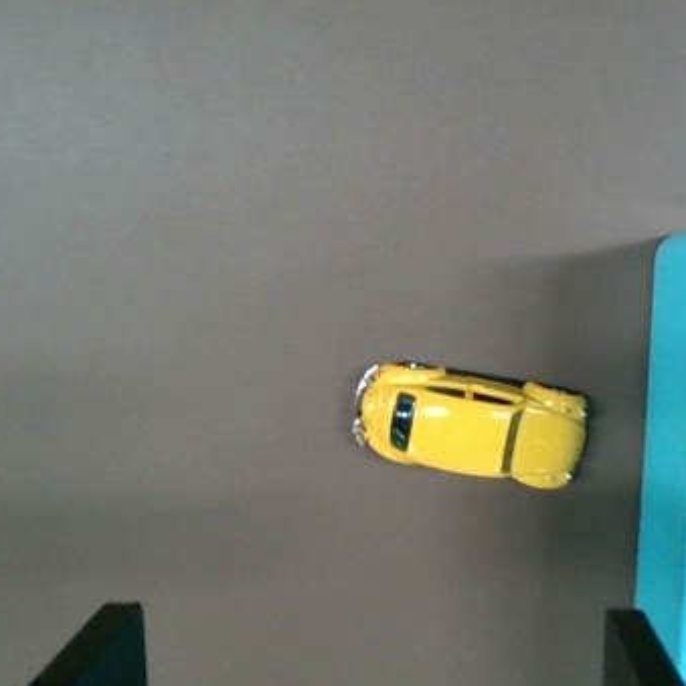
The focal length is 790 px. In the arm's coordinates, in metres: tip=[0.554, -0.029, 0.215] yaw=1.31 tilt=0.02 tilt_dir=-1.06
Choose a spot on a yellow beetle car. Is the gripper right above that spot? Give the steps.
Yellow beetle car: at (472, 423)
Spot straight below the gripper: (411, 419)
Error right in the picture ≈ 0.027 m
Error up in the picture ≈ -0.002 m
Picture right, in the arm's axes = (cos(yaw), sin(yaw)) = (cos(1.31), sin(1.31)) = (0.258, 0.966)
Picture up, in the arm's axes = (-sin(yaw), cos(yaw)) = (-0.966, 0.258)
Move = error right × picture right + error up × picture up = 0.027 × (0.258, 0.966) + (-0.002) × (-0.966, 0.258) = (0.009, 0.026) m
Target = tip + move = (0.554, -0.029) + (0.009, 0.026) = (0.563, -0.003) m
Length of the move = √(0.009² + 0.026²) = 0.028 m
Lined up (within 0.02 m)? 0.028 ≥ 0.02, so no
